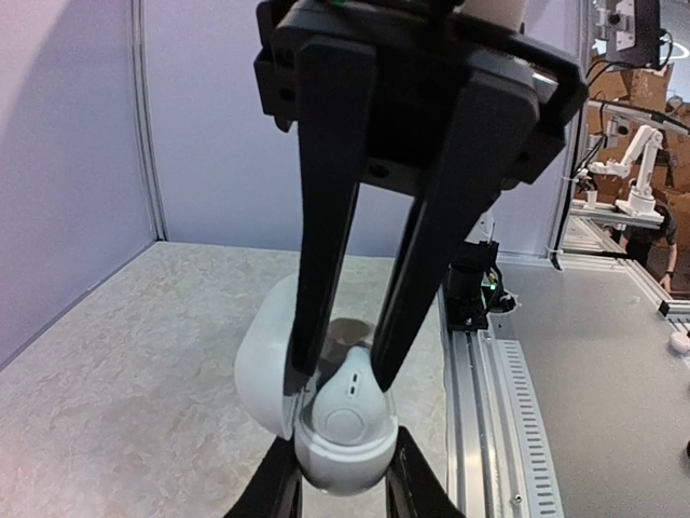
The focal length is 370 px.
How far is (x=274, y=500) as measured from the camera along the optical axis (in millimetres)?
60

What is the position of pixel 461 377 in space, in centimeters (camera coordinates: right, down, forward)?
(16.5, 17.0, 47.1)

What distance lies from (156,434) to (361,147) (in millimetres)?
449

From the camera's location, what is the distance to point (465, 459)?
35.2 centimetres

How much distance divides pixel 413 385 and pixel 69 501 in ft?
1.50

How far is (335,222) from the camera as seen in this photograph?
0.08m

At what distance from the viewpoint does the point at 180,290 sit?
0.67 meters

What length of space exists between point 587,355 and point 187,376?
61.4 cm

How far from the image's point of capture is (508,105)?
0.07m

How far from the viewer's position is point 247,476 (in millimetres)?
336

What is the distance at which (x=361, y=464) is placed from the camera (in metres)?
0.07

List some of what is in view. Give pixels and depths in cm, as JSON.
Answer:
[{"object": "white earbud", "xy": [347, 416], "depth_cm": 7.2}, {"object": "slotted metal rail", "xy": [485, 399], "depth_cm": 42.9}, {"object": "white charging case", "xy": [340, 472], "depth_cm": 6.9}]

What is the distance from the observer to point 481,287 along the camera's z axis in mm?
627

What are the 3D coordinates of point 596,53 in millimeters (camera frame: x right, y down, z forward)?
(534, -421, 562)

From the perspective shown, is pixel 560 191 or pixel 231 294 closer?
pixel 231 294

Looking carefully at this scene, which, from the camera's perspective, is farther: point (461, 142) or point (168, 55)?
point (168, 55)

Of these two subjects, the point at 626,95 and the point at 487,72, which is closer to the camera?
the point at 487,72

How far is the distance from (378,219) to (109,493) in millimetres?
721
